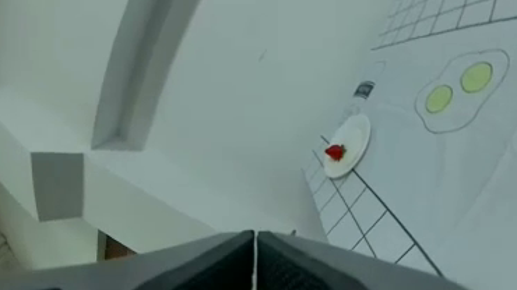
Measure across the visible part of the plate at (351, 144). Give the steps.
Real span ≈ 16.1 cm
Edge pixels: (331, 177), (363, 115)
Span in the image = sqrt((363 - 331)^2 + (177 - 115)^2) = 70 px
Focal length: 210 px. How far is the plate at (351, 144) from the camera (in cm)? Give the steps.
Distance from the camera = focal length * real span / span in the image = 210 * 16.1 / 70 = 48.3 cm
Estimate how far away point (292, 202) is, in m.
0.800
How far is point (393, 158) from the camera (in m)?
0.295
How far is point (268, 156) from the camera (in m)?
0.755
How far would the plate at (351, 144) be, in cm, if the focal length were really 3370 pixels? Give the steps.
Distance from the camera = focal length * real span / span in the image = 3370 * 16.1 / 70 = 775.1 cm
